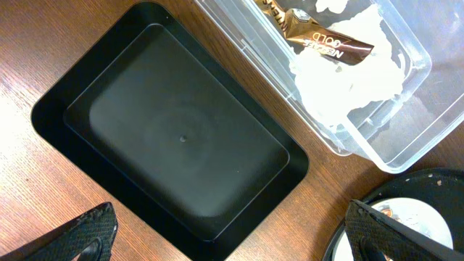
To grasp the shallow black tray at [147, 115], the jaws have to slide left.
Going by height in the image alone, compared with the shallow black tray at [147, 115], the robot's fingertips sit lower.
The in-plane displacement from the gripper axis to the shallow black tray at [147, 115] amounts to 105 millimetres to the left and 39 millimetres down.
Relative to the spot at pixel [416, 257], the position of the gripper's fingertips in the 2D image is higher.
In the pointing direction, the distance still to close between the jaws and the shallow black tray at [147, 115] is 199 millimetres.
